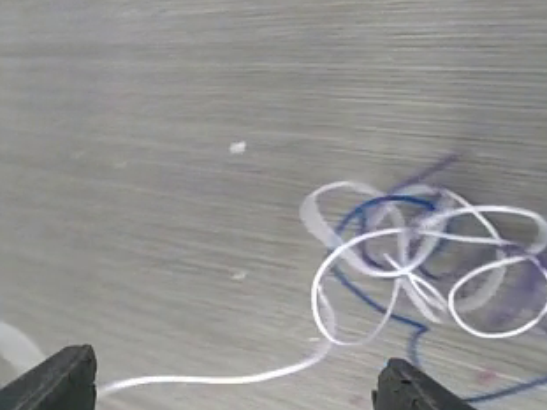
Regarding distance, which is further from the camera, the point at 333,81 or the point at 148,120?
the point at 148,120

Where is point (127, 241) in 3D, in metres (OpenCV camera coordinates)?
(-0.081, 0.021, 0.380)

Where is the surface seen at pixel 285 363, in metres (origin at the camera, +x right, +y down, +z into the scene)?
(0.006, 0.077, 0.329)

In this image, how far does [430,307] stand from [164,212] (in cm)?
15.0

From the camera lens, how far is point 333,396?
315mm

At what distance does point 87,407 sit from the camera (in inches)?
5.44

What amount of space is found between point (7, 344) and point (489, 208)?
0.340 meters

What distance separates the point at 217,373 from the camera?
35.4cm

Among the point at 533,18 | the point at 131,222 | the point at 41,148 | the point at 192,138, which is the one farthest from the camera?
the point at 41,148

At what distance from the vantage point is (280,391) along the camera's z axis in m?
0.332

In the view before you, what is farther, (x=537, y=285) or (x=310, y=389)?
(x=310, y=389)

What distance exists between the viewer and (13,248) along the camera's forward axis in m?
0.442

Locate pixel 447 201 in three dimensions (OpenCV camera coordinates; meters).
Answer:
(0.068, -0.001, 0.276)

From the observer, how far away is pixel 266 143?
321 millimetres

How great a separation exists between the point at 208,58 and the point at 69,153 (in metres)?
0.115

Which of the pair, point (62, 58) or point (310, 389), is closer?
point (310, 389)

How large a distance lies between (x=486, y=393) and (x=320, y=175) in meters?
0.115

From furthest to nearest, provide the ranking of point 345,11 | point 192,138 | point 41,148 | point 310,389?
point 41,148 > point 192,138 > point 310,389 > point 345,11

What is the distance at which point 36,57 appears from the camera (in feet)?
1.333

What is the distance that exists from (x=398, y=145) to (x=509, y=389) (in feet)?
0.351

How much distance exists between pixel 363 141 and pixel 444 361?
97 mm

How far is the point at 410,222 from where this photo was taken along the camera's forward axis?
0.286m

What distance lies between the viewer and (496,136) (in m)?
0.263
